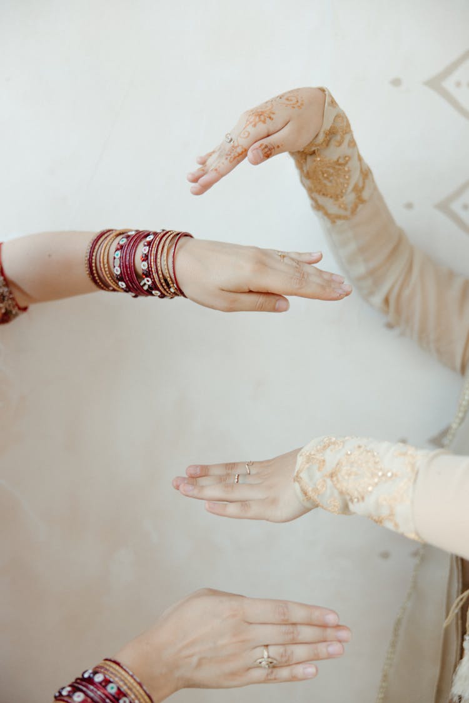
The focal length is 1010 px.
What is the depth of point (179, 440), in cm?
122.4
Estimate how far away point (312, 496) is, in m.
0.909
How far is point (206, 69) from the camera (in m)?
1.289
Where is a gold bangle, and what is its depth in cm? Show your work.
Pixel: (160, 265)
Opposite edges: (164, 235), (166, 296)
Apparent span = √((166 - 164)² + (296 - 235)²) = 61 px
Real span ≈ 6.4 cm
Depth = focal length · real span / apparent span = 1010 · 6.4 / 61 = 106.0 cm
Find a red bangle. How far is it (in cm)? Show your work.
Pixel: (174, 260)
Opposite edges: (179, 294), (181, 232)
Apparent span = √((181 - 179)² + (294 - 232)²) = 62 px
Real span ≈ 6.4 cm
Depth = focal length · real span / apparent span = 1010 · 6.4 / 62 = 104.3 cm
